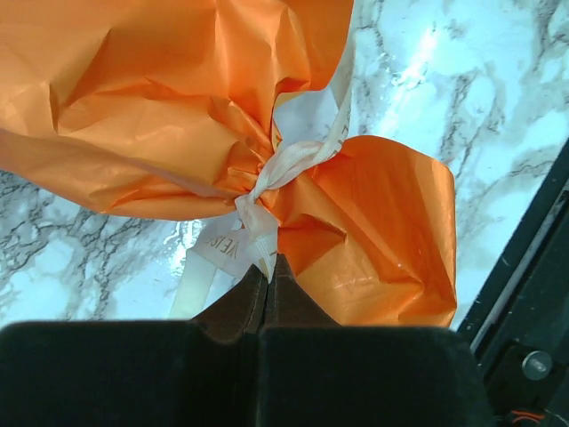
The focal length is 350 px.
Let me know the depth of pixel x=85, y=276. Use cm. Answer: That's 28.6 cm.
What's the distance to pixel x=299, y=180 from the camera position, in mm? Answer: Around 164 mm.
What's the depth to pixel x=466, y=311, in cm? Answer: Close to 32.6 cm.
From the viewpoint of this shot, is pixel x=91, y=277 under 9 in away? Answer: no
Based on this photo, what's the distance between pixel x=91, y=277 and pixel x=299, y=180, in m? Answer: They're about 0.219 m apart.
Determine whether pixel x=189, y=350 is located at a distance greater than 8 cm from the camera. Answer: no
